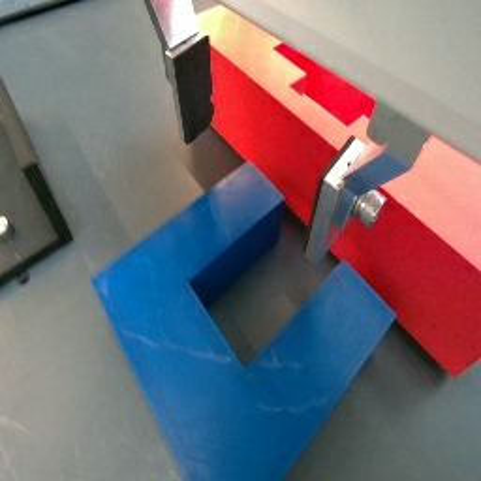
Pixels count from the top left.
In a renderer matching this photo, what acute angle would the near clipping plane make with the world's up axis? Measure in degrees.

52 degrees

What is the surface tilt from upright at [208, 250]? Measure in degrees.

90 degrees

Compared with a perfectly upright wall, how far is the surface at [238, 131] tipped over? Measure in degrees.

1 degree

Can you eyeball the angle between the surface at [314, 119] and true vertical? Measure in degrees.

89 degrees

